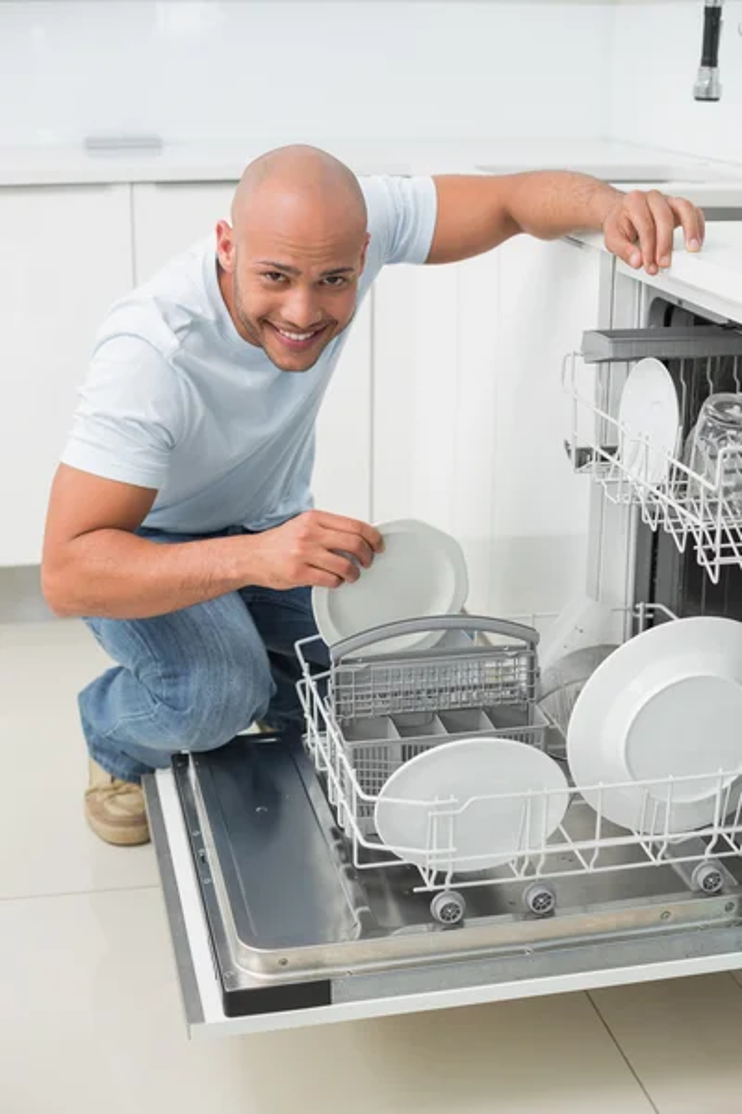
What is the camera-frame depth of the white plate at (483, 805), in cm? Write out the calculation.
Opposite edges: (374, 805), (568, 805)
Physical span across the line of sight: about 22.9 cm
Span in pixels = 568 - 374 = 194 px
Focal length: about 2600 px
Depth = focal length * physical span / span in pixels = 2600 * 22.9 / 194 = 306.9 cm
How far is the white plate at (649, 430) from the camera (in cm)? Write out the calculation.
Opposite edges: (649, 358), (649, 486)
Physical span across the line of sight: about 16.4 cm
Span in pixels = 486 - 358 = 128 px
Depth = focal length * physical span / span in pixels = 2600 * 16.4 / 128 = 333.1 cm
